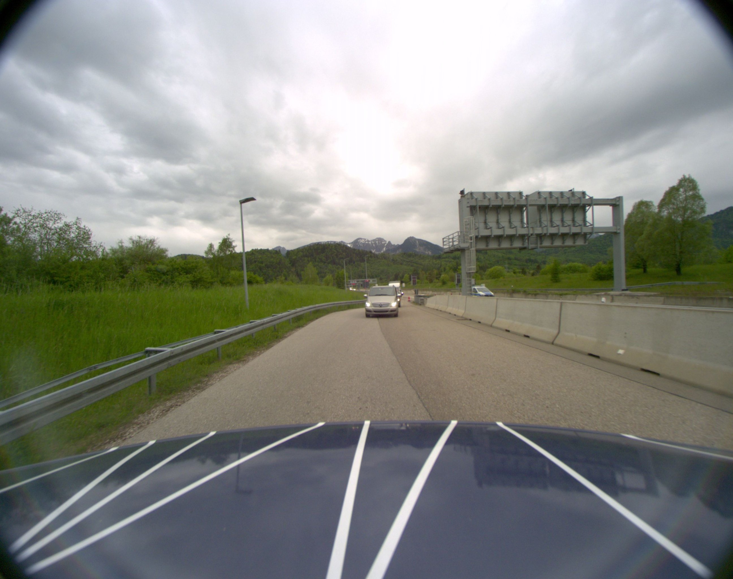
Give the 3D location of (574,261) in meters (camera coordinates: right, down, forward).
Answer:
(56.51, -8.31, 70.29)

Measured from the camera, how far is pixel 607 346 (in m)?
5.33

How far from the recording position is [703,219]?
37251 mm

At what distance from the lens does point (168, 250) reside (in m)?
18.8

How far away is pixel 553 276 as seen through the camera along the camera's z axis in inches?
2284

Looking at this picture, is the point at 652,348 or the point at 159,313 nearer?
the point at 652,348

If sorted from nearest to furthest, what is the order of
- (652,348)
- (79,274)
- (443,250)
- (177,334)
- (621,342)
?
(652,348), (621,342), (177,334), (79,274), (443,250)

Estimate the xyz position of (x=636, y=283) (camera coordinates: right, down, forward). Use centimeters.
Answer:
(4234, -147, 4061)

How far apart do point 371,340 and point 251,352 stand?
3.67 m

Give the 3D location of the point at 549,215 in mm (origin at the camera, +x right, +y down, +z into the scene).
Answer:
(15460, -6530, 21973)

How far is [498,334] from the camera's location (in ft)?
29.9

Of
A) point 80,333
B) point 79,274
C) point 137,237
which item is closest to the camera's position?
point 80,333

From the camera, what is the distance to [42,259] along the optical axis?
1018cm

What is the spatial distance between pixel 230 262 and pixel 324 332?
46778 millimetres

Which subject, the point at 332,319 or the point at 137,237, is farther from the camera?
the point at 137,237

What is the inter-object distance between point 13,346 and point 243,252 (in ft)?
30.7

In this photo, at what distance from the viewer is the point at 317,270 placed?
79.3m

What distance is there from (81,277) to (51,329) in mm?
7575

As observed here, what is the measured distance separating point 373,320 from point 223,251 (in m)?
45.8

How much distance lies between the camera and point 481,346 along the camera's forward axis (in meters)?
7.38

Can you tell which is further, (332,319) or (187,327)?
(332,319)

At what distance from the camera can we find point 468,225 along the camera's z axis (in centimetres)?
2096

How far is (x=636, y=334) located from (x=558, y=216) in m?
23.1
